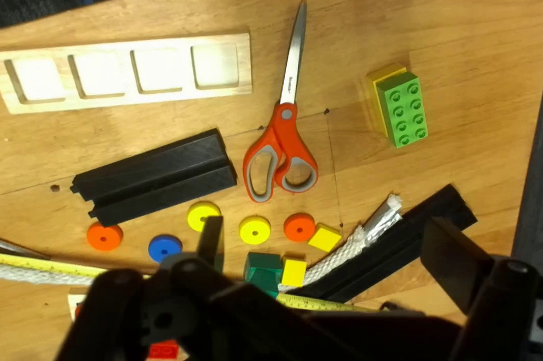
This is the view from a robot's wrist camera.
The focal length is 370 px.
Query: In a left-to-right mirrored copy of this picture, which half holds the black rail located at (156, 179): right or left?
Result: right
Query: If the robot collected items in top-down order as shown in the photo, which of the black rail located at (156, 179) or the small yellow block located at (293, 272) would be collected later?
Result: the small yellow block
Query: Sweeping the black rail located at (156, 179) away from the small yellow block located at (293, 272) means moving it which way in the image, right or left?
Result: left
